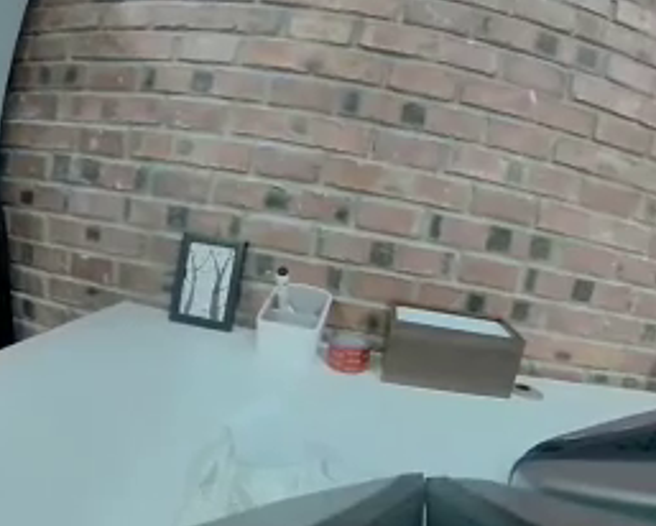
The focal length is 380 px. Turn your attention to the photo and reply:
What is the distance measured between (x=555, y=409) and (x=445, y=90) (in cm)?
53.6

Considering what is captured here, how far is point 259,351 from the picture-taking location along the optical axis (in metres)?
0.555

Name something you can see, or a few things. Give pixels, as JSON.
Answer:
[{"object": "pack", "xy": [271, 458]}]

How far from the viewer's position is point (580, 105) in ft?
1.776

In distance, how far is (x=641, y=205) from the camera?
0.542 meters

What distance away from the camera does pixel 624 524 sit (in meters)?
0.048

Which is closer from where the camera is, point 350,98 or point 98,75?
point 350,98

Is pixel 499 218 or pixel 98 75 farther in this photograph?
pixel 98 75

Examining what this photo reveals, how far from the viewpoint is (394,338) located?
0.518 metres

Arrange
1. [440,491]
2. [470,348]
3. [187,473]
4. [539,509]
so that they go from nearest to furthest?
[539,509], [440,491], [187,473], [470,348]

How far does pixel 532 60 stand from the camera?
0.546 m

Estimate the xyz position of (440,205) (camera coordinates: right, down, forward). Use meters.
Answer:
(0.180, -0.096, 0.605)

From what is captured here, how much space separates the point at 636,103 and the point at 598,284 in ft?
1.130

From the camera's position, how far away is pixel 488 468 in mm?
346

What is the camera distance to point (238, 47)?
0.623 meters

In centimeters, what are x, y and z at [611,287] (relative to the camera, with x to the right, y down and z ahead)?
(50.5, 3.9, 57.1)

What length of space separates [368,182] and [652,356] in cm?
64.7

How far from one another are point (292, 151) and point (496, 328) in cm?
43.3
